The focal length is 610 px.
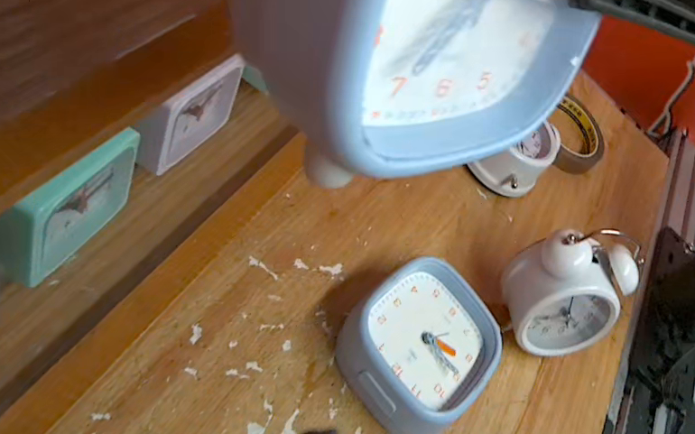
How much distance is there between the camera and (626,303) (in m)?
0.550

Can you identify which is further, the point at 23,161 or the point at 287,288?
the point at 287,288

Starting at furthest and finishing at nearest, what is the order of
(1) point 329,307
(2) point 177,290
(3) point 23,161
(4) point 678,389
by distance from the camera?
1. (4) point 678,389
2. (1) point 329,307
3. (2) point 177,290
4. (3) point 23,161

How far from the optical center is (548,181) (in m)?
0.592

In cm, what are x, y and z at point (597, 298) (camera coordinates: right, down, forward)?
(17.9, 5.8, 42.1)

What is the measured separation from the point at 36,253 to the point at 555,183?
42.7cm

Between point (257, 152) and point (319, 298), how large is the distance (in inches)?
4.12

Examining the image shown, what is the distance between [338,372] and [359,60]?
31.4 centimetres

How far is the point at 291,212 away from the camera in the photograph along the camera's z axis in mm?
460

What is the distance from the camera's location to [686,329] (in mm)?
535

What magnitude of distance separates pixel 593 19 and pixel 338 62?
0.289 feet

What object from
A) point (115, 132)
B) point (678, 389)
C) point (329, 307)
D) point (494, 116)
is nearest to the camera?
point (494, 116)

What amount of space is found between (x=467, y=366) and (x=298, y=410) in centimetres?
10.7

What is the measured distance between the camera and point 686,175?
28.46 inches

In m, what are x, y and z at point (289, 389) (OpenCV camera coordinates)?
(-0.026, 0.090, 0.400)

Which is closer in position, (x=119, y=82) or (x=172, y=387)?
(x=119, y=82)

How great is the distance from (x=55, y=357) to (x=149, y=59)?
160 mm

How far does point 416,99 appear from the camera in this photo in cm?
15.7

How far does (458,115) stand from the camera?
0.166 metres

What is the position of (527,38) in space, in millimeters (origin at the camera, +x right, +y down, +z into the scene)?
(50, -47, 162)

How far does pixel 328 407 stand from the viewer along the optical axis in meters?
0.405

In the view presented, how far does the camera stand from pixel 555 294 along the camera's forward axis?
417 mm

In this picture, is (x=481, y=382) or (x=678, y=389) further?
(x=678, y=389)
